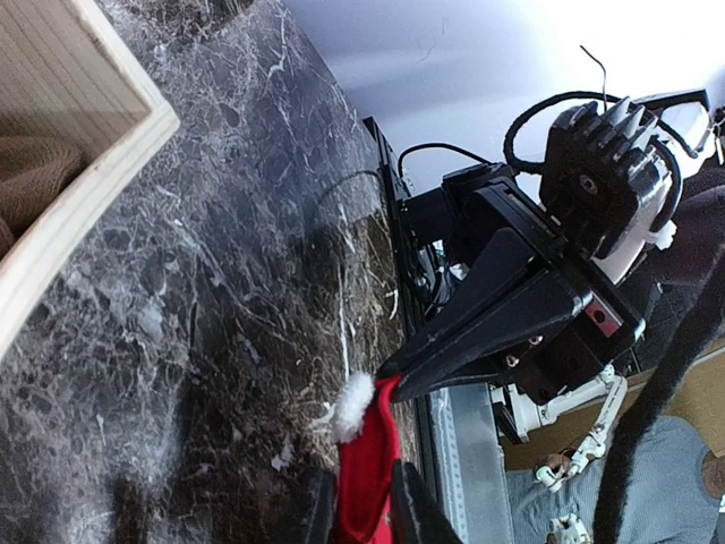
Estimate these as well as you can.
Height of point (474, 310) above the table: 88 mm
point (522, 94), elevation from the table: 247 mm
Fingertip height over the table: 55 mm
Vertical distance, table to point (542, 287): 115 mm
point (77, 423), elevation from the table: 0 mm
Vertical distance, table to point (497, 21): 243 mm
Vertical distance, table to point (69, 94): 40 mm
